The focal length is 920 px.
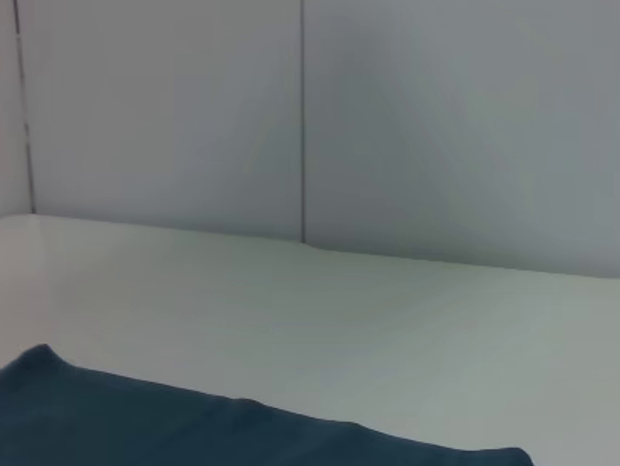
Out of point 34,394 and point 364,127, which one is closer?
point 34,394

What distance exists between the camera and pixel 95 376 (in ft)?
2.188

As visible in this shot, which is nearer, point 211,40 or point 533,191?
point 533,191

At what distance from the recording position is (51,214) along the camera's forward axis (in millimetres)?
1191

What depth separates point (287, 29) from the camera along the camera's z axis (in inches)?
38.43

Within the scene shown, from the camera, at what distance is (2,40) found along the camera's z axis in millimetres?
1119

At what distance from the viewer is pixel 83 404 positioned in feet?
2.039

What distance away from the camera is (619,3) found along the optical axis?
32.55 inches

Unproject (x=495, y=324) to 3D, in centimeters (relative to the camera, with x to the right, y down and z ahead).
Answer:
(15.7, 7.8, 77.3)

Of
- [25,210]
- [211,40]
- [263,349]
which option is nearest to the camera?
[263,349]

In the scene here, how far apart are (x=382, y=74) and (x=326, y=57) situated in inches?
2.55

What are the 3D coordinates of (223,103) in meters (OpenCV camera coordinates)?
(-0.094, -0.143, 1.034)

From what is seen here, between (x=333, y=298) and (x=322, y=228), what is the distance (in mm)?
185

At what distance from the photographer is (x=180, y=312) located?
32.16 inches

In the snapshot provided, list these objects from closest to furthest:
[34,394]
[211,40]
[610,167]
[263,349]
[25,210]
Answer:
[34,394]
[263,349]
[610,167]
[211,40]
[25,210]

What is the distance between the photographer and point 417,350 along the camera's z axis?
713 mm

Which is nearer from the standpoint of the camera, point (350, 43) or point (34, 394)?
point (34, 394)

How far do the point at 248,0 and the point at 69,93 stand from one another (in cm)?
26.8

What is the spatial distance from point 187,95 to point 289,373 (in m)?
0.475

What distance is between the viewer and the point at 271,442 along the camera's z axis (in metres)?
0.559

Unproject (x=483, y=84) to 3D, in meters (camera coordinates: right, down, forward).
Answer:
(0.169, -0.145, 0.899)

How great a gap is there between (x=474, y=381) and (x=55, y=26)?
0.702 meters

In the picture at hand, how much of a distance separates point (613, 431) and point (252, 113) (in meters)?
0.578
